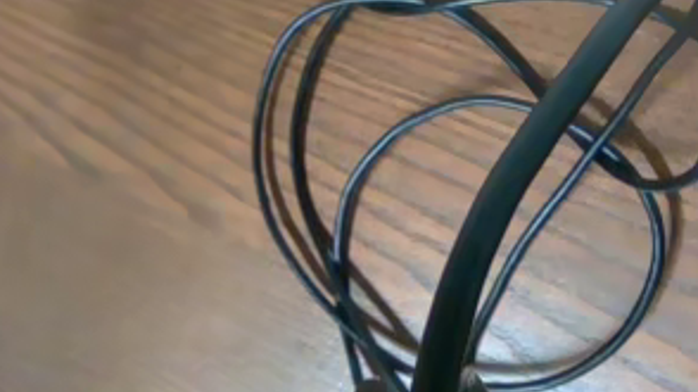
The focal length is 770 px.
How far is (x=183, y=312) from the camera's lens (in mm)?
394

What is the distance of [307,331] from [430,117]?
0.372ft

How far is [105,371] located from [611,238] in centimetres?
27.1

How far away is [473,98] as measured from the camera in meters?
0.32

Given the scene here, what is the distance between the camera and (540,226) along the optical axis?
30.5 centimetres

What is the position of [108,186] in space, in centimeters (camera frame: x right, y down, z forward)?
(-12.7, -0.5, 42.0)

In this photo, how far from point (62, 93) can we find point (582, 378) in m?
0.31

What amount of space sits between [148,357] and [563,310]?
0.22 metres

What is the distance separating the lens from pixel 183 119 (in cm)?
39.7

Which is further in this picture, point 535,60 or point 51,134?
point 51,134

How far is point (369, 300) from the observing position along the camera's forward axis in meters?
0.34

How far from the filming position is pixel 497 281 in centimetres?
31.4

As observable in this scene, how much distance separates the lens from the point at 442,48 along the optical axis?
33.0 centimetres

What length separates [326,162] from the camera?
35.6cm

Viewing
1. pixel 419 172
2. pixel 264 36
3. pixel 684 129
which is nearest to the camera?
pixel 684 129

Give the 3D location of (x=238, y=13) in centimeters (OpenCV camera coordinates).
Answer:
(-5.4, -9.0, 38.2)

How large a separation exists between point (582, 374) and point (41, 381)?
11.69 inches

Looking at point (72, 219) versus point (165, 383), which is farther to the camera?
point (72, 219)

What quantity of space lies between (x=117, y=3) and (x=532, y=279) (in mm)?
266

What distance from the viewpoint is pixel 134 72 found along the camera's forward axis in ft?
1.36

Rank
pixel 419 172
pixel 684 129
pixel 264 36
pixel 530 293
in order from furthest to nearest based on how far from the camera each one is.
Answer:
1. pixel 264 36
2. pixel 419 172
3. pixel 530 293
4. pixel 684 129

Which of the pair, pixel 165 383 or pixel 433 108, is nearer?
pixel 433 108

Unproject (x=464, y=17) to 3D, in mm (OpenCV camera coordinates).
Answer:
(49, -76, 323)
